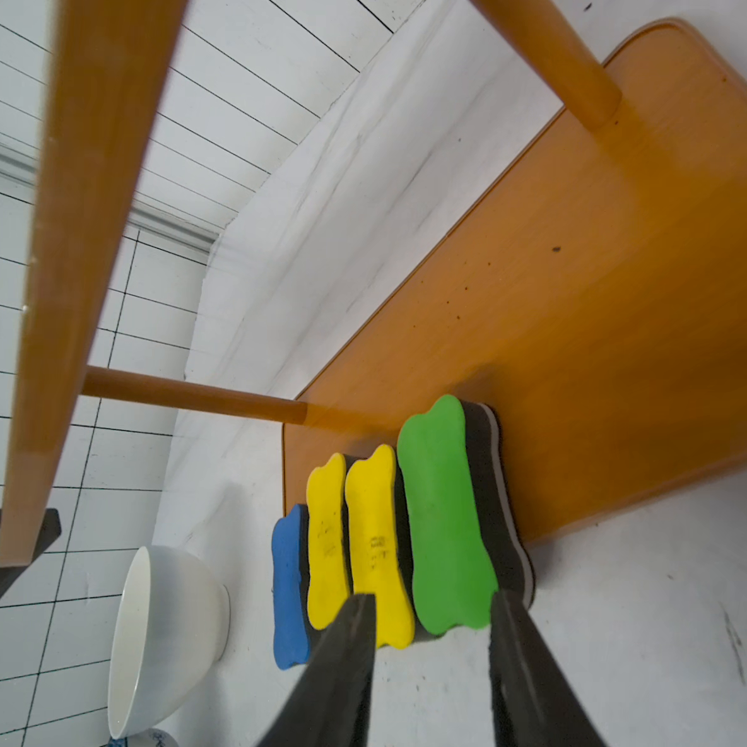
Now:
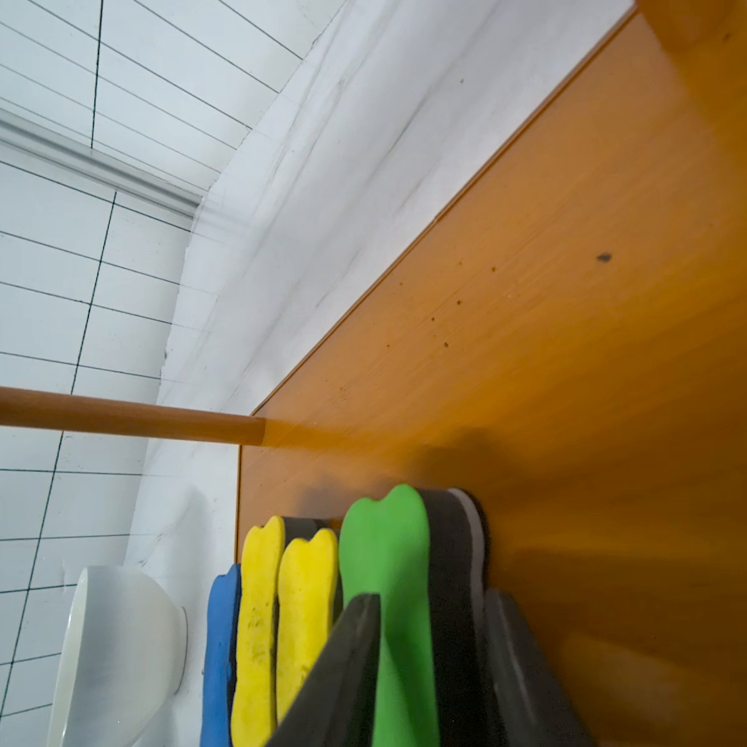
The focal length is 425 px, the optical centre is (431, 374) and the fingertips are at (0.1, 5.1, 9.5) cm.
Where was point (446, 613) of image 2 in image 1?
[479, 468]
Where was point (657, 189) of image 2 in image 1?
[586, 206]
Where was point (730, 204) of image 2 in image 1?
[625, 210]
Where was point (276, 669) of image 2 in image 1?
[348, 550]
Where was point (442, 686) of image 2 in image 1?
[480, 506]
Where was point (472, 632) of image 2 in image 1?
[495, 480]
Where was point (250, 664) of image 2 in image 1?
[323, 559]
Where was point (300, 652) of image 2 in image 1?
[369, 529]
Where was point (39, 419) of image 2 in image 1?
[145, 395]
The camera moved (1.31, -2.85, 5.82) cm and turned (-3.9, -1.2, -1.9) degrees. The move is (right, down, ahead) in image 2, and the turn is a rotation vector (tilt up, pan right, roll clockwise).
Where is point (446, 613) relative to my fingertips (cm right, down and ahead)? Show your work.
Same point in image 1: (479, 468)
Lens distortion: small
Without the rotation = (479, 468) rotated by (3.9, 1.2, 1.9) degrees = (485, 440)
Shift in y = 440 - 613 = -173 px
Pixels from centre = 440 - 374 = 66 px
Depth = (focal length · move down - pixels from centre · move ahead) / shift = (425 · (-2.85) - 66 · 5.82) / (-173) = (-1211.25 - 384.12) / (-173) = -1595.37 / (-173) = 9.2 cm
Right of the camera ≈ 0.3 cm
Down from the camera ≈ 4.8 cm
Offset = (right, down, depth) - fingertips = (0.3, 4.8, 9.2) - (0.1, 5.1, 9.5) = (0.2, -0.3, -0.3) cm
If I closed now, would that point be between the fingertips? yes
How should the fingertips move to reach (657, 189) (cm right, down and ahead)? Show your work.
Same point in image 1: (586, 206)
Lens distortion: small
Without the rotation = (586, 206) rotated by (3.9, 1.2, 1.9) degrees = (607, 176)
Shift in x = 607 - 657 = -50 px
Pixels from centre = 607 - 431 = 176 px
Depth = (focal length · move right - pixels from centre · move ahead) / shift = (425 · 1.31 - 176 · 5.82) / (-50) = (556.75 - 1024.32) / (-50) = -467.57 / (-50) = 9.4 cm
Right of the camera ≈ 5.1 cm
Down from the camera ≈ -3.9 cm
Offset = (right, down, depth) - fingertips = (5.1, -3.9, 9.4) - (0.1, 5.1, 9.5) = (5.0, -9.0, -0.1) cm
If I closed now, would that point be between the fingertips? no
